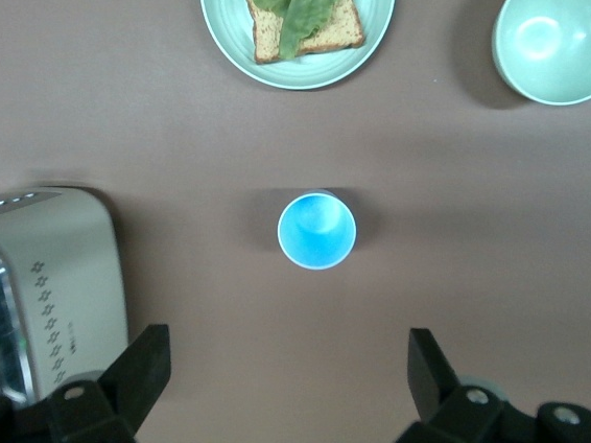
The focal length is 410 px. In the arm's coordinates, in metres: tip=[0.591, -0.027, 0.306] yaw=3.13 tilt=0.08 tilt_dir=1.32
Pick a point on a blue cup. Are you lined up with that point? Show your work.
Blue cup: pixel (317, 226)
Where the gripper would land: (311, 207)
Error right in the image ≈ 0.007 m
Error up in the image ≈ -0.024 m
Image right, in the arm's axes = (cos(yaw), sin(yaw)) = (cos(3.13), sin(3.13)) = (-1.000, 0.012)
Image up, in the arm's axes = (-sin(yaw), cos(yaw)) = (-0.012, -1.000)
Move = error right × image right + error up × image up = 0.007 × (-1.000, 0.012) + (-0.024) × (-0.012, -1.000) = (-0.007, 0.024) m
Target = tip + move = (0.591, -0.027) + (-0.007, 0.024) = (0.584, -0.003) m
Length of the move = √((-0.007)² + 0.024²) = 0.025 m
Lined up (within 0.02 m)? 0.025 ≥ 0.02, so no
